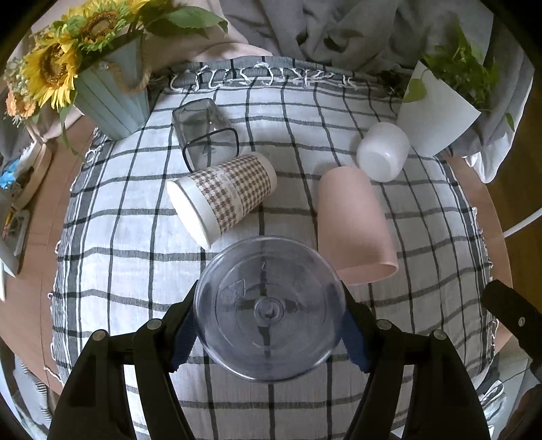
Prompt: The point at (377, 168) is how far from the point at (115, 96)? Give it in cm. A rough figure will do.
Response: Roughly 37 centimetres.

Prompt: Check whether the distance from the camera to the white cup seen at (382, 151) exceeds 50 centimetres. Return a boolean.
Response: False

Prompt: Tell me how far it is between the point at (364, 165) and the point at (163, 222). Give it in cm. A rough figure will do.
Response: Roughly 26 centimetres.

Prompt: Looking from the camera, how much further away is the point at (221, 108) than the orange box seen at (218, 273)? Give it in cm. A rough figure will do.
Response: I can't spot any orange box.

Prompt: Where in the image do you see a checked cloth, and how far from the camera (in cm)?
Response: (135, 271), 19 centimetres

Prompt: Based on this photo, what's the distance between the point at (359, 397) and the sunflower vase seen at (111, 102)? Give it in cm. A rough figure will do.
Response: Roughly 49 centimetres.

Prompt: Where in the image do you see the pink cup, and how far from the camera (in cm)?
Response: (354, 223), 16 centimetres

